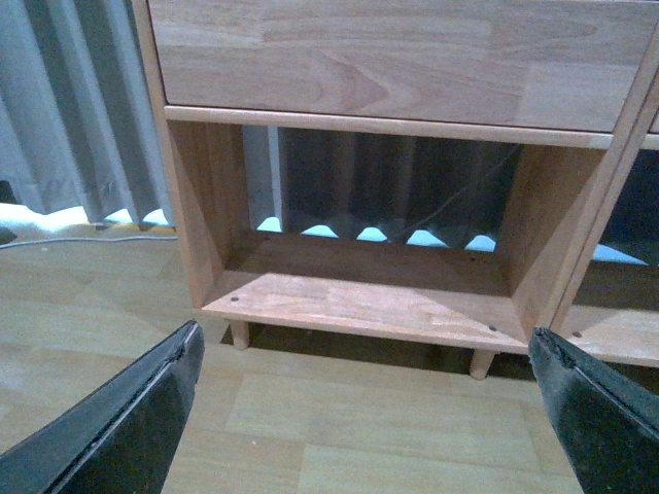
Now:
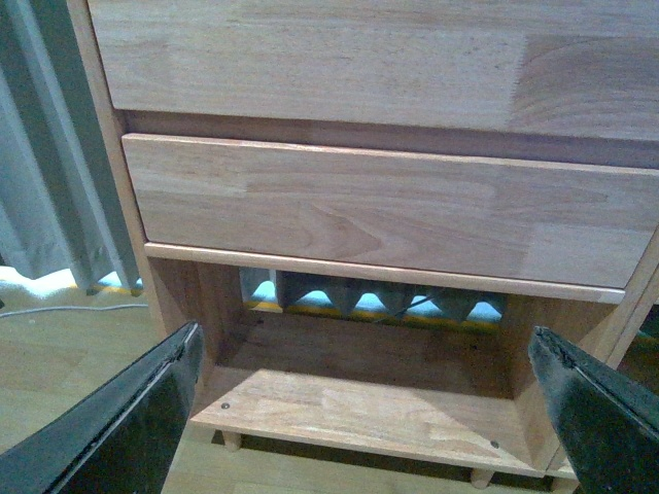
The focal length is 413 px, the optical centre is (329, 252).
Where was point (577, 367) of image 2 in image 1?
on the gripper
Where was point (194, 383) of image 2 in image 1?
on the gripper
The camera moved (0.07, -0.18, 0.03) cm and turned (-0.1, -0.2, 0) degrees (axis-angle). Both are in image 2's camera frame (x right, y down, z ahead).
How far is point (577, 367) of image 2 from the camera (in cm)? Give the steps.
Match in image 1: it moves with the camera, so can't triangulate
Depth by eye ≈ 8.5 cm
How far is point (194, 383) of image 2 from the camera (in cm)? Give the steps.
Match in image 1: it moves with the camera, so can't triangulate
Depth by eye ≈ 9.7 cm
